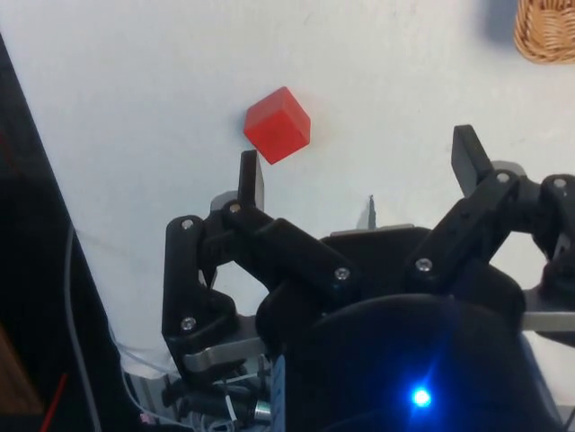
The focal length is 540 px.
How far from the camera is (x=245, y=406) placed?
866 millimetres

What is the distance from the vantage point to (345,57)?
0.548 m

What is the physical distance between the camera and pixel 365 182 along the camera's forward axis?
0.642m

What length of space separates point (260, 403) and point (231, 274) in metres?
0.244

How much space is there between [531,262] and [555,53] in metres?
0.319

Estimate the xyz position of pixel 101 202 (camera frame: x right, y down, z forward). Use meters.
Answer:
(-0.233, -0.028, 0.682)

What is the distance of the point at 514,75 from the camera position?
0.553 meters

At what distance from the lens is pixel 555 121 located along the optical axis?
1.912ft

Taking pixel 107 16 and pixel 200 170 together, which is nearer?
pixel 107 16

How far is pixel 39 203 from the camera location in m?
1.646

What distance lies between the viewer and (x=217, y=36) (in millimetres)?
542

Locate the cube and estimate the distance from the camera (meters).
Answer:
[277,124], 0.542 meters

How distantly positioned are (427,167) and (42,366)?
0.999m

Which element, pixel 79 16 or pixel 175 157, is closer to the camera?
pixel 79 16

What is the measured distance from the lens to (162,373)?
2.930 feet

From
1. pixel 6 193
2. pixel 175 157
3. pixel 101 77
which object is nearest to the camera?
pixel 101 77

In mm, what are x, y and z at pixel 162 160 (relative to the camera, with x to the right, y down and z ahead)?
(-148, -76, 638)

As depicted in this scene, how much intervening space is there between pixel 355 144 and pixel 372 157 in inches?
1.05
